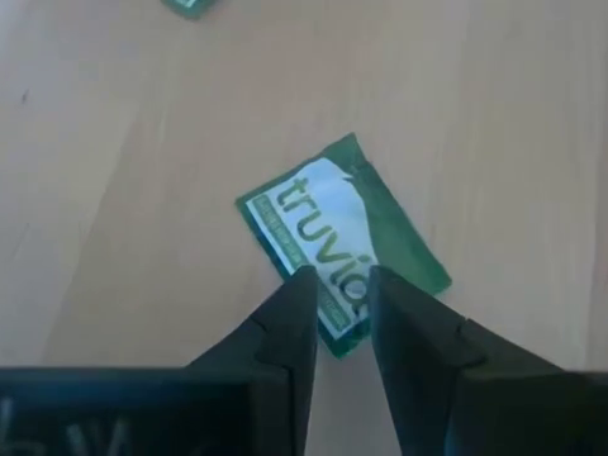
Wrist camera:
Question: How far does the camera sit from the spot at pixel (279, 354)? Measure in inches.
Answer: ~2.5 in

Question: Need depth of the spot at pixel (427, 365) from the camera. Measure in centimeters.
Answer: ~7.2 cm

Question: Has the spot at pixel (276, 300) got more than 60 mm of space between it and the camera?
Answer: yep

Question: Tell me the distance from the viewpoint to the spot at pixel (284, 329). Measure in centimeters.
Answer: ~7.3 cm

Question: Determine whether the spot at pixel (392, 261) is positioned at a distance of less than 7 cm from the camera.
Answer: nope

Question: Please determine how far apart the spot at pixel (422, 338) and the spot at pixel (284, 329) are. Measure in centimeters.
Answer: ~2.5 cm

